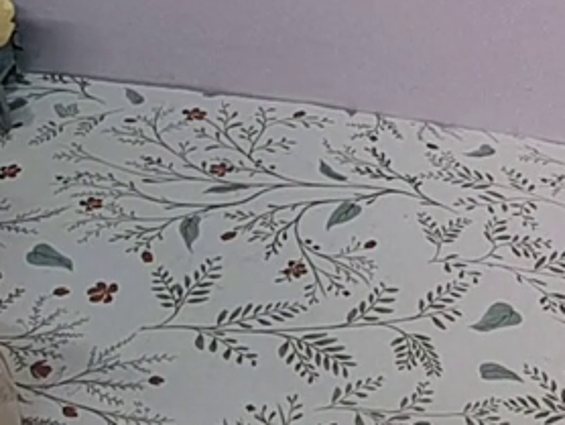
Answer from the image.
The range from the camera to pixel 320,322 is 36.1 cm.
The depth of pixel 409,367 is 34.0 cm.
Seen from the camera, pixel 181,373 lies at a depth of 32.8 cm.
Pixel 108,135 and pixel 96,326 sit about 18.7 cm from each other.
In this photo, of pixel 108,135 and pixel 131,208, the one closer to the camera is pixel 131,208.
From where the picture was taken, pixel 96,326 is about 34.9 cm away.
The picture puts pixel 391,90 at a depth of 51.8 cm.
